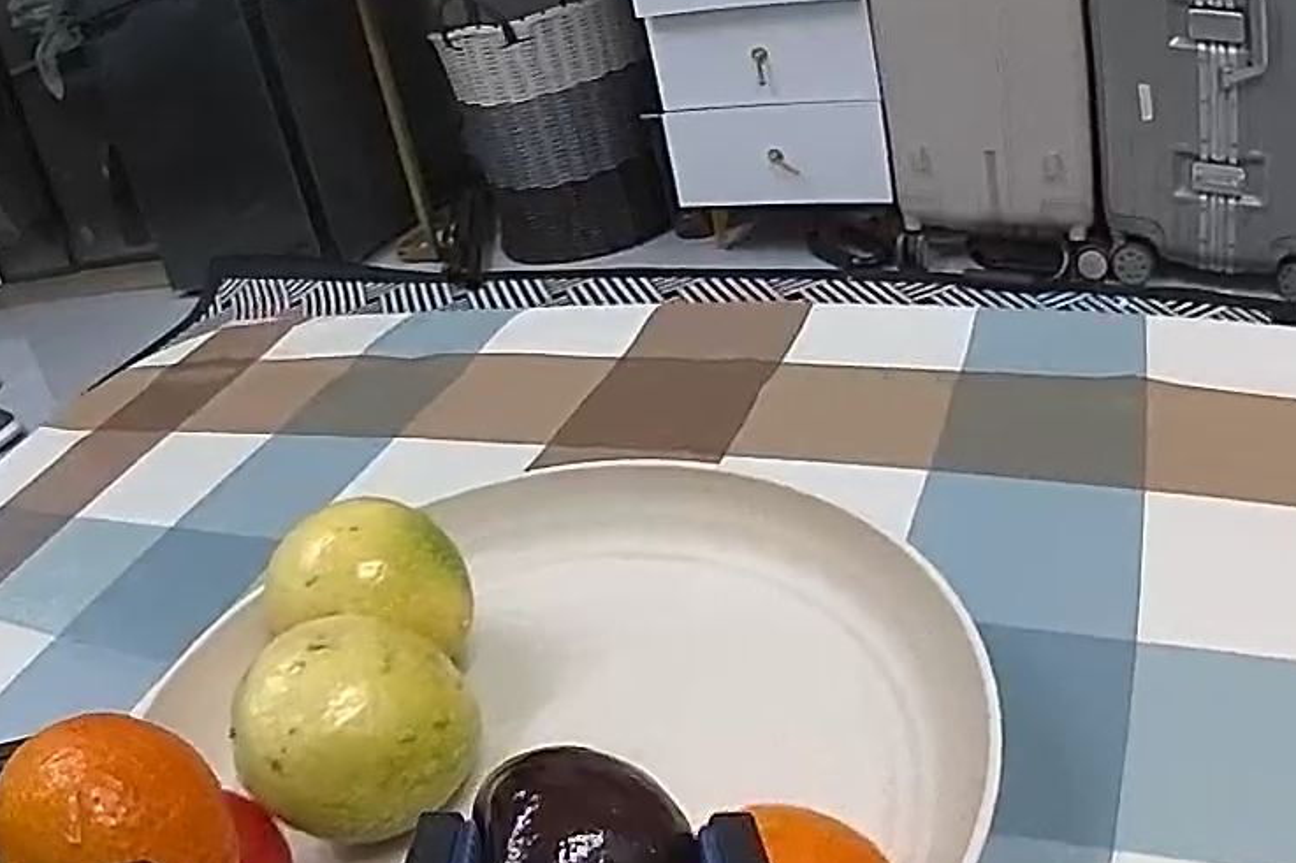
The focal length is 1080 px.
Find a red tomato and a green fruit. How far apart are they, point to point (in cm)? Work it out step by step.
Red tomato: at (271, 856), depth ≈ 25.8 cm
Green fruit: at (350, 721), depth ≈ 25.2 cm
Difference across the image ≈ 4.3 cm
Depth difference = 25.8 − 25.2 = 0.6 cm
Distance = √(difference across the image² + depth difference²) = √(4.3² + 0.6²) = 4.3 cm
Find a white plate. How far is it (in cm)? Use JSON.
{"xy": [730, 633], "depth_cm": 31.5}
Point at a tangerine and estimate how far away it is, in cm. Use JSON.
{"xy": [95, 793], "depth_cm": 13.8}
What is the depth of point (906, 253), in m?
1.840
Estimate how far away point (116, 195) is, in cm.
273.4
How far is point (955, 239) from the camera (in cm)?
178.8
